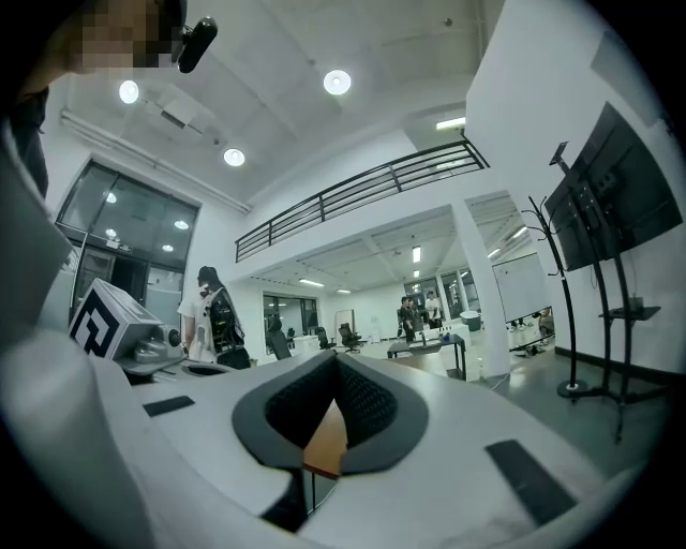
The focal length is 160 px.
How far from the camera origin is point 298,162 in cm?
357.9

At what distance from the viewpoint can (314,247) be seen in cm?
283.5

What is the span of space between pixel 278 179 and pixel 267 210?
2.952ft

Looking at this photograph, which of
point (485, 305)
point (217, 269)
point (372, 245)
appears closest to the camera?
point (485, 305)

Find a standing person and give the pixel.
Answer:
(212, 312)

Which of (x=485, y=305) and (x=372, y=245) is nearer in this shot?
(x=485, y=305)

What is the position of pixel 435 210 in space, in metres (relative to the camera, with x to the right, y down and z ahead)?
(1.406, -0.895, 2.074)

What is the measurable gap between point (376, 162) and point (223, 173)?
176.79 inches

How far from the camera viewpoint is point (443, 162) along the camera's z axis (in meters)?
2.191

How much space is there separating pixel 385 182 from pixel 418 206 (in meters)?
0.886

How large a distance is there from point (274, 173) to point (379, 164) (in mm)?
2908

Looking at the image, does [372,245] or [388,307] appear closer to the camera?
[372,245]

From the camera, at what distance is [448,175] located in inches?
86.82

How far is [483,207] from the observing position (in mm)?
2364

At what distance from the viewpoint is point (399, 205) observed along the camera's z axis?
224.5 centimetres

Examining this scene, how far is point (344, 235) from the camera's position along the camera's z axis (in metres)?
2.597

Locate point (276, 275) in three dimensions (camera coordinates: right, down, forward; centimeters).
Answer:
(-190.5, 9.0, 469.4)

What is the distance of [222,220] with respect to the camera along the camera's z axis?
4.073 metres
